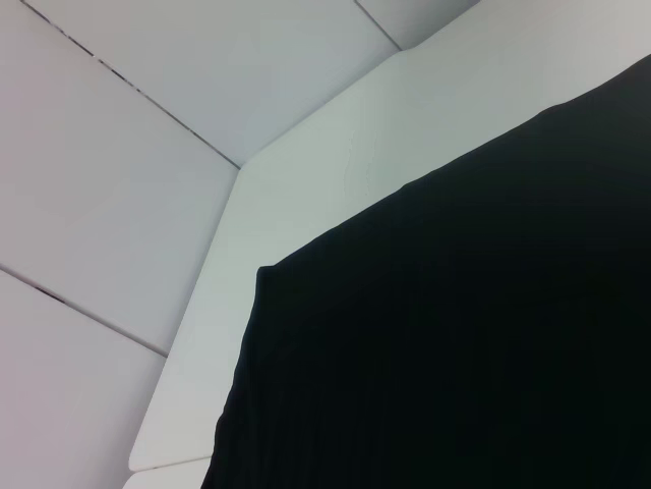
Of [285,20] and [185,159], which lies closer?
[285,20]

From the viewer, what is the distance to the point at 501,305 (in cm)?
47.9

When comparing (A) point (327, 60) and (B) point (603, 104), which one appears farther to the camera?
(A) point (327, 60)

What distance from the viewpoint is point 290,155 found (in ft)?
3.191

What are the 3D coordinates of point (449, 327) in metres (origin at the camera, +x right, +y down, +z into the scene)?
(0.097, 0.066, 0.508)

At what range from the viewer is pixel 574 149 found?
20.14 inches

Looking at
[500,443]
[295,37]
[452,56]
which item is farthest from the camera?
[295,37]

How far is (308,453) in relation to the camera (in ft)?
1.818

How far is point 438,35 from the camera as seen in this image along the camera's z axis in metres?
0.819

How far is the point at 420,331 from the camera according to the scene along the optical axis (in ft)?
1.738

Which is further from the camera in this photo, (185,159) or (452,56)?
(185,159)

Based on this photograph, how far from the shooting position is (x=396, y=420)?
0.499m

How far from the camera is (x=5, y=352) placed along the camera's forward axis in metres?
0.775

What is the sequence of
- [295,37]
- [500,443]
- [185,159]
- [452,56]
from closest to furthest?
[500,443]
[452,56]
[295,37]
[185,159]

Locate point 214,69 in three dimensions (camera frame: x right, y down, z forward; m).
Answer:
(-0.180, -0.270, 0.946)

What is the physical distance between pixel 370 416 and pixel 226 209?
60.9cm

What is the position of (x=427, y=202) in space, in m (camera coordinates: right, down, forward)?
(0.097, -0.045, 0.625)

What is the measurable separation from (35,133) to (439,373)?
2.219 ft

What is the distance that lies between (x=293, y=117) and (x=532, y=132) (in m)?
0.524

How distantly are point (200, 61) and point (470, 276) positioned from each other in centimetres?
60.4

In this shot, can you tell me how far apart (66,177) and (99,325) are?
0.707ft

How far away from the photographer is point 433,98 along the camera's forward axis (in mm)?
741

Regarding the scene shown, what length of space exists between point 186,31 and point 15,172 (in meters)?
0.307
